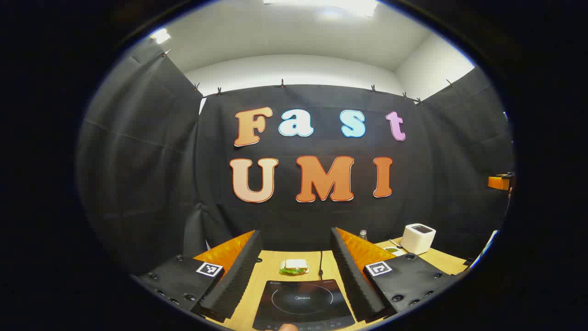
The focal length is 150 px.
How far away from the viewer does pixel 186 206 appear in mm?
742

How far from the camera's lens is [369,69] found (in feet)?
3.624

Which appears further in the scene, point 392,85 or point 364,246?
point 392,85

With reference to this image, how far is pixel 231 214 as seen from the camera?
2.964 feet

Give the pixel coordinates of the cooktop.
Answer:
(303, 303)

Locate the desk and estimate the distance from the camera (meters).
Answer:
[271, 271], 0.537 meters

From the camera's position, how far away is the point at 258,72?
105.5 centimetres

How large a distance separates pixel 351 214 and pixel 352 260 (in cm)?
90.6

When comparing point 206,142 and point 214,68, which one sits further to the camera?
point 214,68

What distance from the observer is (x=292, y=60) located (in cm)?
108.9

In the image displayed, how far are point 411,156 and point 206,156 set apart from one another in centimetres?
158.4

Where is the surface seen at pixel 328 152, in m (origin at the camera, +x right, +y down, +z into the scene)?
(0.224, -0.114, 0.918)

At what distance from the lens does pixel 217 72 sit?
3.473 ft

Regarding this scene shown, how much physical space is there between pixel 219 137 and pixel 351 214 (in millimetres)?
1113

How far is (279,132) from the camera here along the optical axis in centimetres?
95.8

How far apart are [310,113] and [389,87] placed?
3.358 feet

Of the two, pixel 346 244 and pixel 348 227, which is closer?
pixel 346 244

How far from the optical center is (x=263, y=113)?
3.204 feet

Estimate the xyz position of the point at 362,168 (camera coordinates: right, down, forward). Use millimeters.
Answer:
(453, 7, 897)
